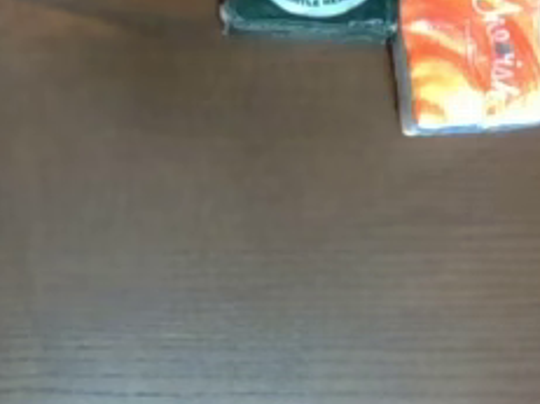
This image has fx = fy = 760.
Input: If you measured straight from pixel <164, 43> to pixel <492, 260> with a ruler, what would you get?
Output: Around 0.154 m.
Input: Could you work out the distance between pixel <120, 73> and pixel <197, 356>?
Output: Approximately 0.112 m.
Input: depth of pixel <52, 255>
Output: Roughly 0.290 m from the viewpoint.
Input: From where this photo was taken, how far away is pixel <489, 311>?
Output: The depth is 0.301 m.
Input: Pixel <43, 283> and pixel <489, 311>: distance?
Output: My estimate is 0.175 m.
